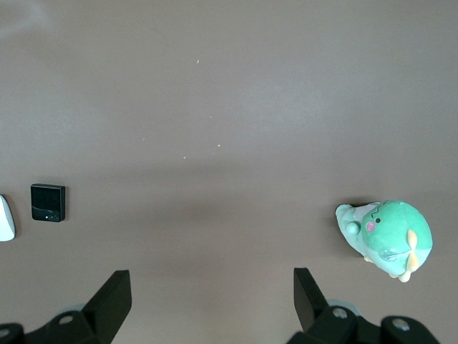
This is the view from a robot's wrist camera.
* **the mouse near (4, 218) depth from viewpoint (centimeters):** 63.9
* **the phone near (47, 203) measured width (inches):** 3.0
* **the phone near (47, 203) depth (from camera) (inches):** 24.5
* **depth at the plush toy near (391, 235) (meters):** 0.437
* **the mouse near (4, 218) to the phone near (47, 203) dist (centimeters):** 11.8
